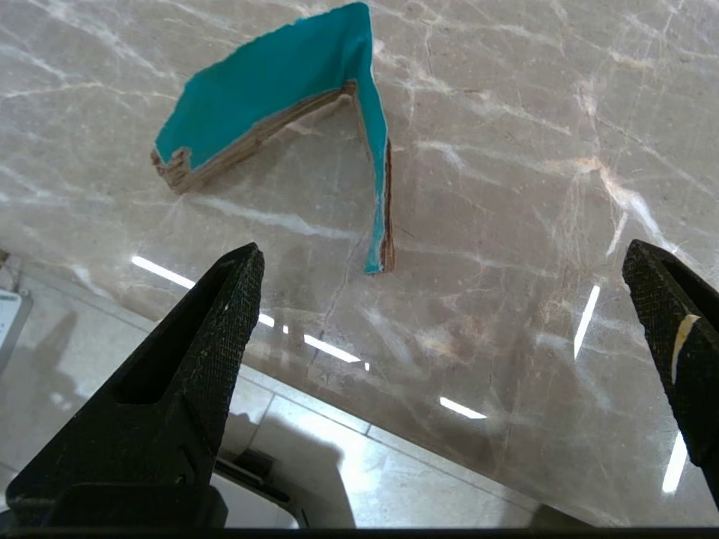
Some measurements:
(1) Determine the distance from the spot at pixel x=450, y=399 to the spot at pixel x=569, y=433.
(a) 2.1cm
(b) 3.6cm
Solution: (b) 3.6cm
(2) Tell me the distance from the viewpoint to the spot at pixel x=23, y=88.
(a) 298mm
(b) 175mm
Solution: (b) 175mm
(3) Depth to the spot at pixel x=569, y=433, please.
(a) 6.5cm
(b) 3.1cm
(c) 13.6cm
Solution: (c) 13.6cm
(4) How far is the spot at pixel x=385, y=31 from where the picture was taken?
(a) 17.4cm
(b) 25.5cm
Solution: (a) 17.4cm
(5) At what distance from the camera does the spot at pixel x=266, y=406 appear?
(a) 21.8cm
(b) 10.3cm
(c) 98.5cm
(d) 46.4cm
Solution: (c) 98.5cm
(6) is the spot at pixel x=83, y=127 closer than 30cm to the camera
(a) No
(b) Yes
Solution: (b) Yes
